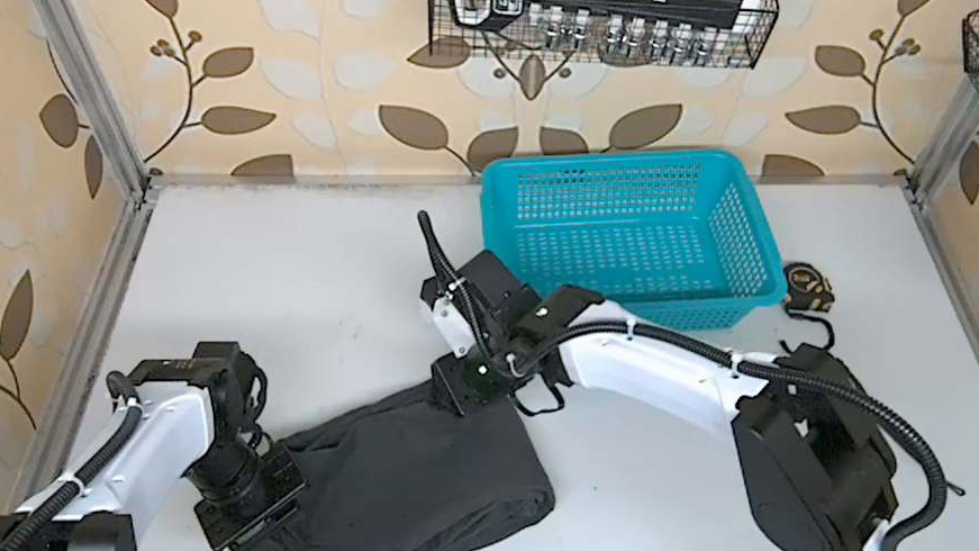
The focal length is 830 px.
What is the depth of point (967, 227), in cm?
119.3
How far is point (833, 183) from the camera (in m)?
1.238
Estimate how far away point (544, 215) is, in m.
1.168
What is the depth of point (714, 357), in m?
0.600
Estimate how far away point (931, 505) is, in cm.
51.5
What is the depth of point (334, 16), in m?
1.043
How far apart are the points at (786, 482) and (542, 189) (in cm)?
66.5
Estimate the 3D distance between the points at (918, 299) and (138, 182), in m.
1.122
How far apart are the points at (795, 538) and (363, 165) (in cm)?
85.1
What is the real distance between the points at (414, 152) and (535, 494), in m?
0.565
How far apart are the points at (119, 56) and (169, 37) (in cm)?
7.7
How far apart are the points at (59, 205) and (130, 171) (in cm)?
17.5
